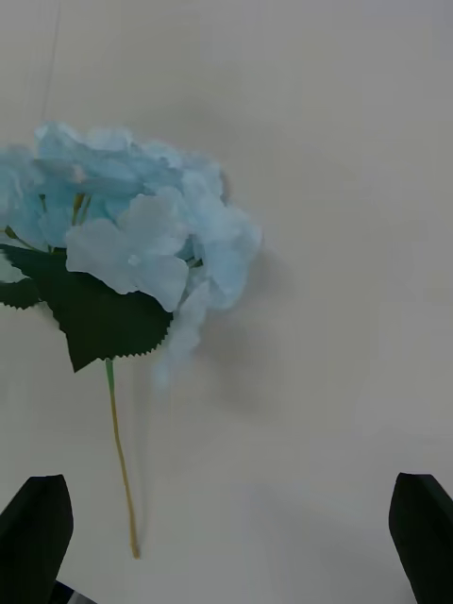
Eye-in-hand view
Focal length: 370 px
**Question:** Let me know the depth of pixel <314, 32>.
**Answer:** 204mm from the camera.

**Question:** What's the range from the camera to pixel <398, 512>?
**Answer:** Looks like 93mm.

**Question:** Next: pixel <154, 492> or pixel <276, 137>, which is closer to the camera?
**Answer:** Pixel <276, 137> is in front.

